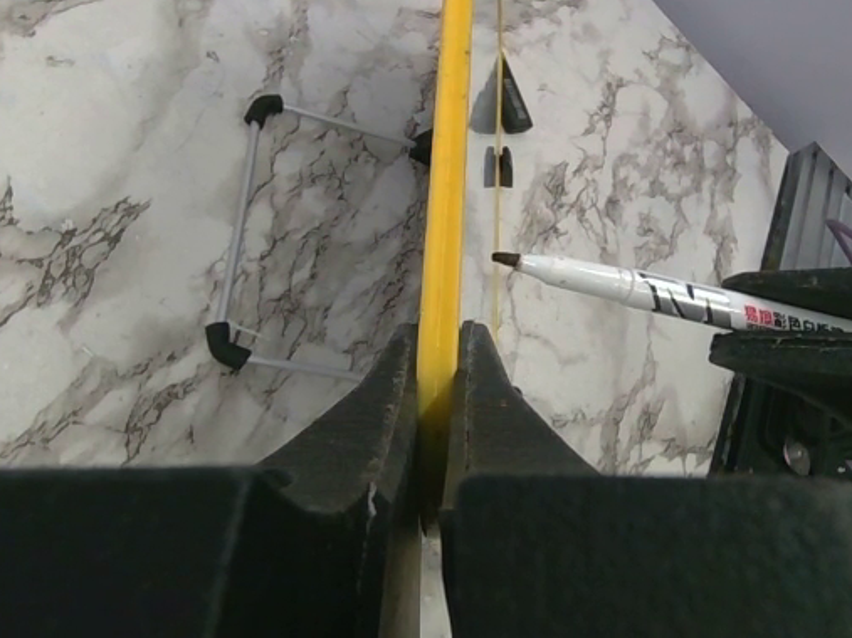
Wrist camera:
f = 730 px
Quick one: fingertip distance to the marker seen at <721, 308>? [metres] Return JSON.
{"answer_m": 0.078}
